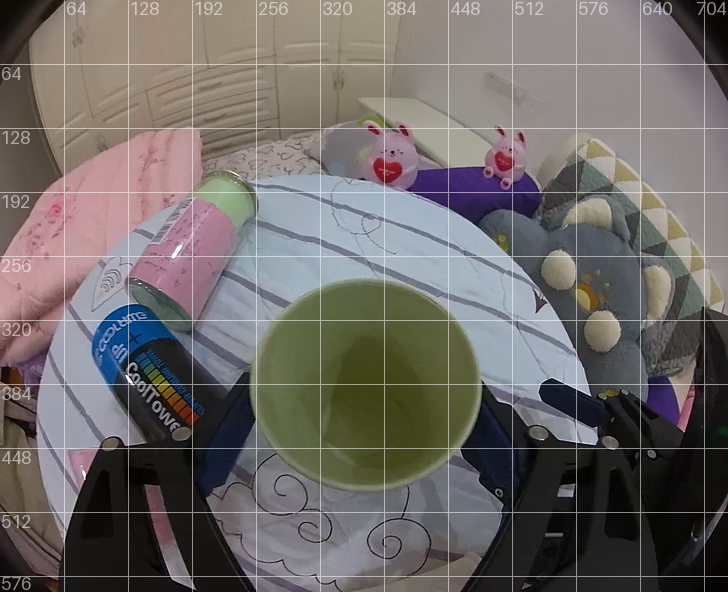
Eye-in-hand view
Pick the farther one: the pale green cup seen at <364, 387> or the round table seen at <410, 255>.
round table
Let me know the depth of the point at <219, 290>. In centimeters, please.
21.7
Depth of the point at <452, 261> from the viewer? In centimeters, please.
25.2
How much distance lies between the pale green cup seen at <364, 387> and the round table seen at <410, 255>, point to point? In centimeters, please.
13.8
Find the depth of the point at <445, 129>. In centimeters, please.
105.9
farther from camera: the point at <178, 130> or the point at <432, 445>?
point at <178, 130>
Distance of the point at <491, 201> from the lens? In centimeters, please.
60.3
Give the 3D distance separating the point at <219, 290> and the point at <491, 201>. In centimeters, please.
63.2
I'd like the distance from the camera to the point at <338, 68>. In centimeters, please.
130.2
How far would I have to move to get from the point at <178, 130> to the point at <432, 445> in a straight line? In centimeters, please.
149.5
